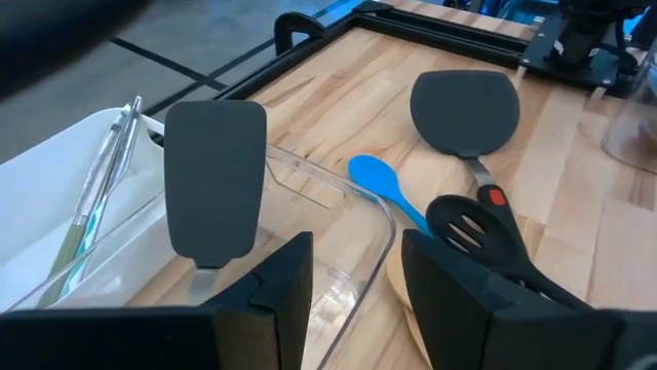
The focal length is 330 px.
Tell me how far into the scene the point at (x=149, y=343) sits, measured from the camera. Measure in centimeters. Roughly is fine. 4
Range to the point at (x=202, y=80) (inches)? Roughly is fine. 85
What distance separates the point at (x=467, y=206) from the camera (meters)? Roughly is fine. 0.30
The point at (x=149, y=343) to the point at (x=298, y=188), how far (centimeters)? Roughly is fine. 33
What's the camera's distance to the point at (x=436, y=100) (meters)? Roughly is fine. 0.40
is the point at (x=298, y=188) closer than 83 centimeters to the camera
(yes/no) yes
